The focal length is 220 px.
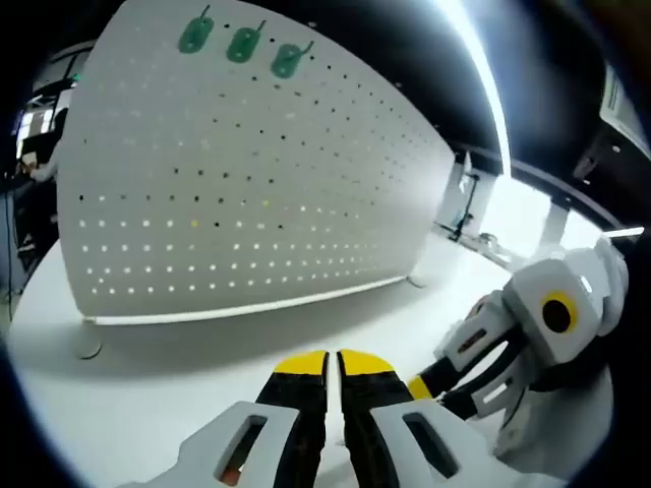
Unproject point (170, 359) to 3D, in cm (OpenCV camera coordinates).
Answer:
(-16.7, 11.6, 15.8)

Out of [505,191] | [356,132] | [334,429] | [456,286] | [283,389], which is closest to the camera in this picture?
[283,389]

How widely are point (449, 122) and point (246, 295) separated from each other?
14.278 feet

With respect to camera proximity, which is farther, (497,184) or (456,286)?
(497,184)

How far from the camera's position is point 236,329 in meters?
0.240

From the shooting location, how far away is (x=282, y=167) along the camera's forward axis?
21.8 centimetres

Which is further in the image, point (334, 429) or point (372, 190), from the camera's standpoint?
point (372, 190)

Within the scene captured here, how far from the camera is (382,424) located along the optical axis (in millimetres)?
45

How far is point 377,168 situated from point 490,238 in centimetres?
387.6

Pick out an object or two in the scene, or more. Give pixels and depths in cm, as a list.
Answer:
- pegboard (255,183): 20.8 cm

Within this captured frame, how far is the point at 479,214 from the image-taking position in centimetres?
420.0

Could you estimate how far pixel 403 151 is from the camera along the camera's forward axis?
1.088 ft

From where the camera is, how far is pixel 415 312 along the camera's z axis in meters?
0.410

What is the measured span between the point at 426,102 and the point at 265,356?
12.579 ft

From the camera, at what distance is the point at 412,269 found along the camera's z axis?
58.9cm

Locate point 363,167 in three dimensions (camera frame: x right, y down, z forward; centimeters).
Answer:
(4.8, -11.7, 29.2)

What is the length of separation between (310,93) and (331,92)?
0.028m

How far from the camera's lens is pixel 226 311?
9.97 inches
